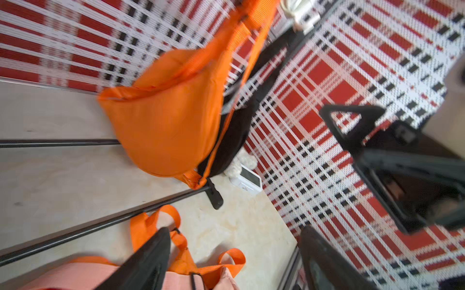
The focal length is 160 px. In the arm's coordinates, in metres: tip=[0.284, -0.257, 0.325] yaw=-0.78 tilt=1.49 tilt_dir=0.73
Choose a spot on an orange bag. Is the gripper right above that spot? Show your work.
Orange bag: at (171, 120)
Going straight down, the gripper lands: below the image
Gap right in the image ~ -0.072 m
Gap up in the image ~ 0.219 m
Image right, in the arm's axes = (cos(yaw), sin(yaw)) = (cos(-0.78), sin(-0.78)) = (0.711, -0.703)
Image up, in the arm's axes = (-sin(yaw), cos(yaw)) = (0.703, 0.711)
Move = gap right * image right + gap up * image up = -0.072 * (0.711, -0.703) + 0.219 * (0.703, 0.711) = (0.103, 0.206) m
New position = tip + move = (0.284, -0.257) + (0.103, 0.206) = (0.387, -0.051) m
Distance to move = sqrt(0.103**2 + 0.206**2) = 0.230 m
Lined up (within 0.02 m)? 0.230 >= 0.02, so no
